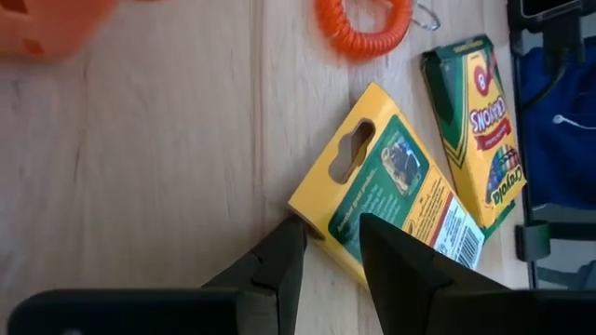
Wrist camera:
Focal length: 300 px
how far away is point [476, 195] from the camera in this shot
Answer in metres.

Around 0.160 m.

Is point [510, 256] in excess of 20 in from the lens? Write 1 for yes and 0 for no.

0

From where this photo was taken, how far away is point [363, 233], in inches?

I'd say 3.9 in.

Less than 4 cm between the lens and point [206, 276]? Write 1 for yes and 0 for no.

0

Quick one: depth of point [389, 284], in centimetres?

Looks like 7.8 cm.

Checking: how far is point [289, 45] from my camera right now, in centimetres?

Somewhere near 11.3 cm.

